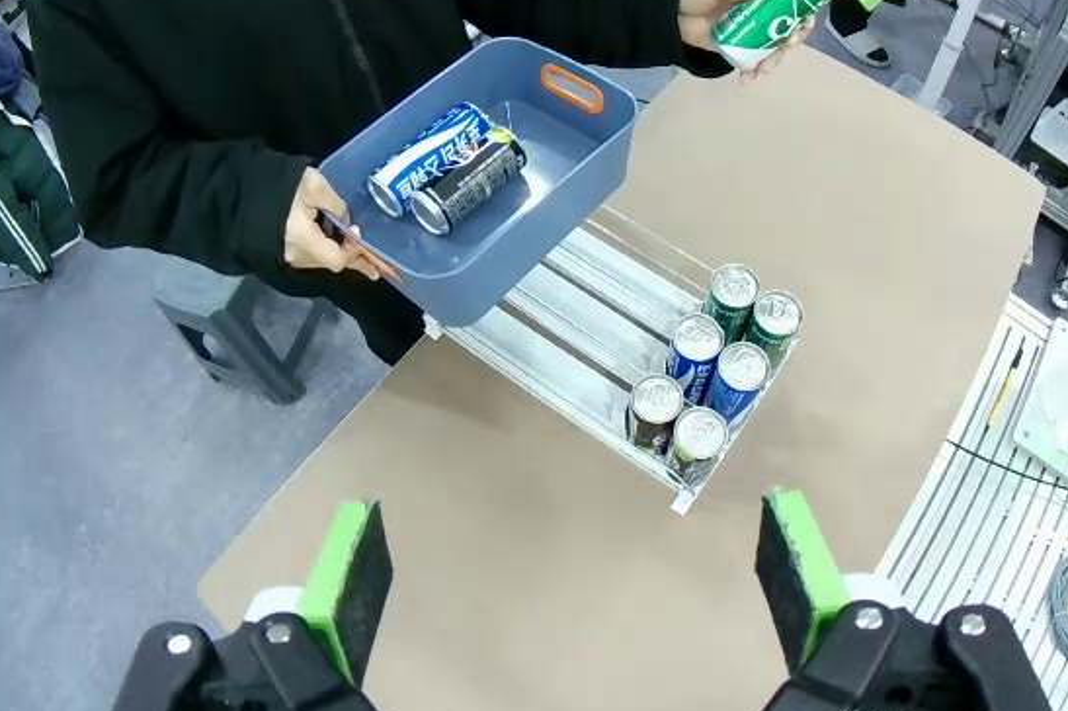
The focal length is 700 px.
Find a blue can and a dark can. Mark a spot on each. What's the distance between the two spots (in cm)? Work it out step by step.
Blue can: at (448, 143), depth ≈ 66.4 cm
Dark can: at (440, 206), depth ≈ 62.5 cm
Offset across the image ≈ 6.6 cm
Depth offset = 66.4 - 62.5 = 3.9 cm
Total distance = √(offset across the image² + depth offset²) = √(6.6² + 3.9²) = 7.7 cm
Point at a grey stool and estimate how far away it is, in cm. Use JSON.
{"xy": [205, 303], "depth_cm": 143.4}
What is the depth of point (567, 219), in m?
0.649
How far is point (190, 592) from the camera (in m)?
1.493
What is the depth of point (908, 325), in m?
0.835
